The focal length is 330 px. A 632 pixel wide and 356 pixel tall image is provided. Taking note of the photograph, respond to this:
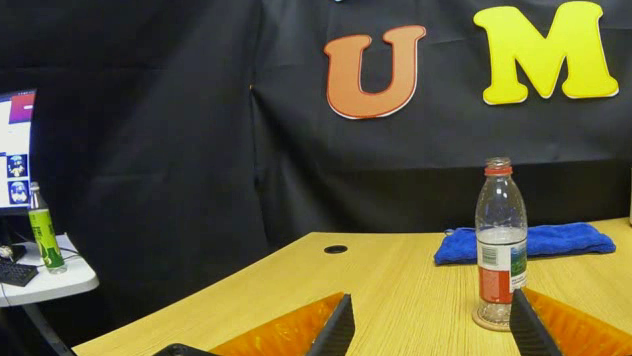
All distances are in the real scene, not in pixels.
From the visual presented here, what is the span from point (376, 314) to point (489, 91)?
22.86 inches

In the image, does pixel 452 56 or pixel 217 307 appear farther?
pixel 452 56

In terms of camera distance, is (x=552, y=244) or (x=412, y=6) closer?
(x=552, y=244)

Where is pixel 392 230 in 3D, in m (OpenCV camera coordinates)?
(0.184, 0.149, 0.759)

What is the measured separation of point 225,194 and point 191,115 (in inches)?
9.91

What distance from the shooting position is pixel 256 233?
89.3 cm

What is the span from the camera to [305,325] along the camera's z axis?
12.2 centimetres

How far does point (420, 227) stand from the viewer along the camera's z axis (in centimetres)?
72.2

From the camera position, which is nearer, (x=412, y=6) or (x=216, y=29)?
(x=412, y=6)

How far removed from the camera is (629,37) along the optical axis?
38.2 centimetres

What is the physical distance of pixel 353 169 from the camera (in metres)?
0.781

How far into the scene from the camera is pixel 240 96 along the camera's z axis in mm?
893

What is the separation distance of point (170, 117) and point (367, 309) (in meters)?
0.691

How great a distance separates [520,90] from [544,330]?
67.5cm

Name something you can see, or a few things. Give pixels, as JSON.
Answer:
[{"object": "green bottle", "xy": [44, 231]}, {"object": "small white side table", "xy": [39, 280]}]

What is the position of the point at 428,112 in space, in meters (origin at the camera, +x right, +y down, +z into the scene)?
(0.255, -0.174, 0.684)

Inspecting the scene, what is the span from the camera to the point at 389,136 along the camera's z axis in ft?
2.404

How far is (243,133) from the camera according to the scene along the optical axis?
894 millimetres
